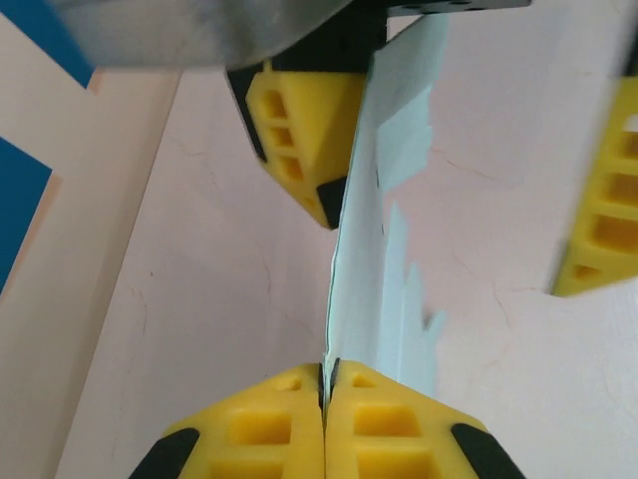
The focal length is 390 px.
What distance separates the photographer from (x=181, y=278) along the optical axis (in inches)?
19.71

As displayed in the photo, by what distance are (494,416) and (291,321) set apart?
0.714 ft

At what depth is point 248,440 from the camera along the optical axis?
0.072 metres

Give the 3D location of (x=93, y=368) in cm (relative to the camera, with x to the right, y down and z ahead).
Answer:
(-28.2, 16.1, 48.3)

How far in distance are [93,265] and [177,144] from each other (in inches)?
8.63

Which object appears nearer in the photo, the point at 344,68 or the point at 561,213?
the point at 344,68

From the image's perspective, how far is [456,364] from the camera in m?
0.370

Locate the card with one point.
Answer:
[384,230]

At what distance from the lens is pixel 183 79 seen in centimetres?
66.7

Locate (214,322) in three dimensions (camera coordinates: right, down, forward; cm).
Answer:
(-12.4, 9.9, 46.2)

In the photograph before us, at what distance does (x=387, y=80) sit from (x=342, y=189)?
0.044 metres

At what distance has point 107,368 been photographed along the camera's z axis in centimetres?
47.8

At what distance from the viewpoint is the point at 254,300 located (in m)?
0.459

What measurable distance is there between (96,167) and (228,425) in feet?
1.804

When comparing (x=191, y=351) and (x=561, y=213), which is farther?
(x=191, y=351)

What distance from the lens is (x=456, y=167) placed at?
1.489ft

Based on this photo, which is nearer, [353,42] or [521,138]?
[353,42]

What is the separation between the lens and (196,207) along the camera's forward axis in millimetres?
542
